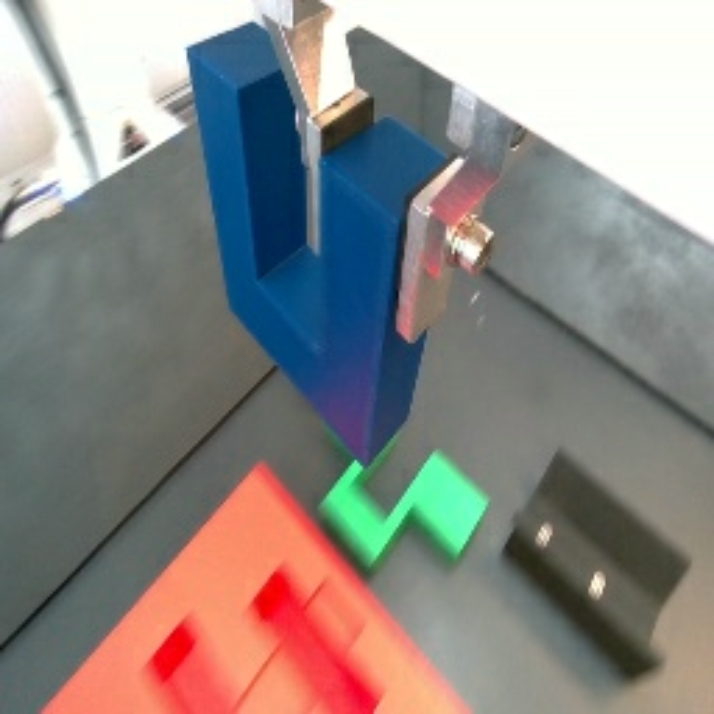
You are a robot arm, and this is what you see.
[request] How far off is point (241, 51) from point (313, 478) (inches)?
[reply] 12.7 inches.
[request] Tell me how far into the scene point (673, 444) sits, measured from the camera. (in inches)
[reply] 17.7 inches.
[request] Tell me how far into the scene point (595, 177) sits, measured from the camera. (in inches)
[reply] 19.9 inches.
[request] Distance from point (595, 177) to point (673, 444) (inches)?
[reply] 9.4 inches.
